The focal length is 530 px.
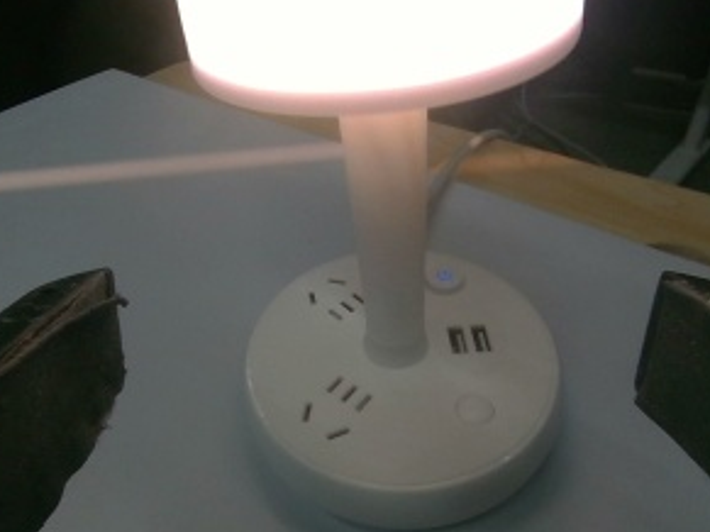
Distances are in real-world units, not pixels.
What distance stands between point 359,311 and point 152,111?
0.345 m

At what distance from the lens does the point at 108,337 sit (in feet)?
0.267

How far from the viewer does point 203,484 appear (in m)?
0.193

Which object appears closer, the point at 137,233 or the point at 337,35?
the point at 337,35

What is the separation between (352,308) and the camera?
216 mm

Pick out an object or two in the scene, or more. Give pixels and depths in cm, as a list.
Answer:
- round button (474,408): 17.7 cm
- glowing shade (381,30): 9.3 cm
- blue-lit button (442,274): 22.5 cm

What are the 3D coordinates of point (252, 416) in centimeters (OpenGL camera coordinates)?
(-3.6, -5.3, -18.6)

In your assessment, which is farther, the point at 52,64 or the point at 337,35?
the point at 52,64

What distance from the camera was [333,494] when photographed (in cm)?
16.8

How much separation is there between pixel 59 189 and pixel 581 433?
358 millimetres

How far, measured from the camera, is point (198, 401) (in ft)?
0.726

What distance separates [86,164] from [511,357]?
1.136 feet

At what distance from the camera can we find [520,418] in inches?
6.88

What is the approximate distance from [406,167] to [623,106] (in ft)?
5.890

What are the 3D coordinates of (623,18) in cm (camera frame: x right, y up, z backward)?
(81.8, 75.8, -165.4)

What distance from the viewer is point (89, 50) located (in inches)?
23.23

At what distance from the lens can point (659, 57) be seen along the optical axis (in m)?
1.711

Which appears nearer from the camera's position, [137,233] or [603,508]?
[603,508]
